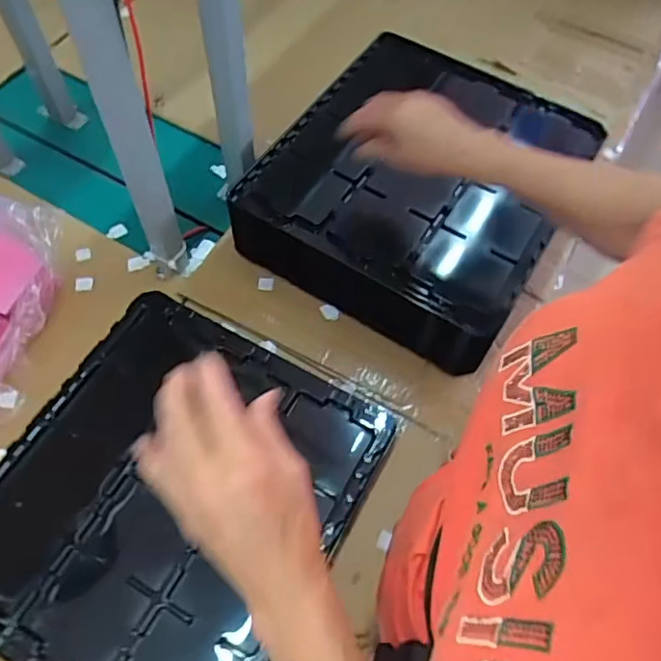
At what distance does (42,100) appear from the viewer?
899mm

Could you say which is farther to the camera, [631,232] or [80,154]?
[80,154]

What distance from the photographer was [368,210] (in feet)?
2.266

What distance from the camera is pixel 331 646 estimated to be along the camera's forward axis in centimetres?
33.5

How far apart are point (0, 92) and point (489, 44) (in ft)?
3.332

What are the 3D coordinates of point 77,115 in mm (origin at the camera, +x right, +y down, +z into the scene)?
(-389, -331, 907)

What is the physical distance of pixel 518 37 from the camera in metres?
1.360

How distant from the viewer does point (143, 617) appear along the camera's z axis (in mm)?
545

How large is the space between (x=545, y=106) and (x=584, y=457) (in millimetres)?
676

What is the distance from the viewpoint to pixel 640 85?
1.036 m

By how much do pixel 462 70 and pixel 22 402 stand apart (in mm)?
696

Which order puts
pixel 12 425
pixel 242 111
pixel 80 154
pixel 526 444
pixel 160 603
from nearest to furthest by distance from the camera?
pixel 526 444 → pixel 160 603 → pixel 12 425 → pixel 242 111 → pixel 80 154

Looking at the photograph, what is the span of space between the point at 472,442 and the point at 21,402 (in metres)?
0.518

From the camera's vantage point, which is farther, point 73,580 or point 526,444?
point 73,580

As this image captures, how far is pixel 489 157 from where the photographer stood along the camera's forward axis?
1.756ft

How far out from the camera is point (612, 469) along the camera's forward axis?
0.231 meters

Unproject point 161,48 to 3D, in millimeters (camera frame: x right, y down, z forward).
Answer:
(-339, -565, 1181)

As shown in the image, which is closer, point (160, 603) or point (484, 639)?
point (484, 639)

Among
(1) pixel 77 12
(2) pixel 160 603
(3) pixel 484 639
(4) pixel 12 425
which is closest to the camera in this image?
(3) pixel 484 639

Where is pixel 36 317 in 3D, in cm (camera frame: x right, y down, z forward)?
(-31.7, -1.4, 63.6)

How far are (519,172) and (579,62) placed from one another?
0.673m

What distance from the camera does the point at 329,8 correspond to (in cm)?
115.2

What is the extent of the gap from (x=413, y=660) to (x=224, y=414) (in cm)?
20.8
